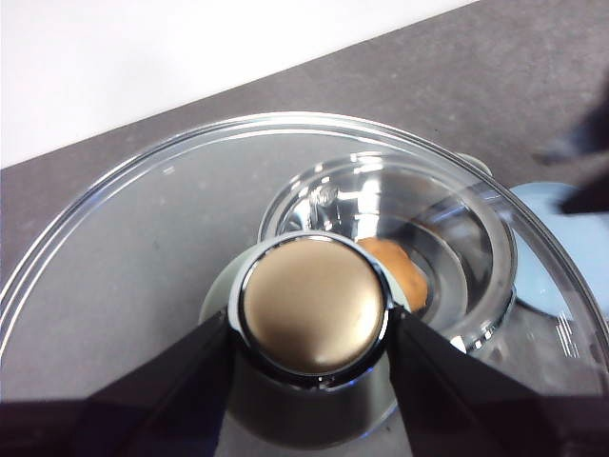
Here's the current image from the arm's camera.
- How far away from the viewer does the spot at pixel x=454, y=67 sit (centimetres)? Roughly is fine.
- 79 centimetres.
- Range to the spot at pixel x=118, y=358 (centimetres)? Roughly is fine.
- 50 centimetres.
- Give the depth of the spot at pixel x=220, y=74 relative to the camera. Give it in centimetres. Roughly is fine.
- 78 centimetres.
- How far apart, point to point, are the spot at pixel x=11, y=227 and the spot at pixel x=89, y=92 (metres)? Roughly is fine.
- 0.24 metres.
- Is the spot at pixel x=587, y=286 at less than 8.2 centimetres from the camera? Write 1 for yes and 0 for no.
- 0
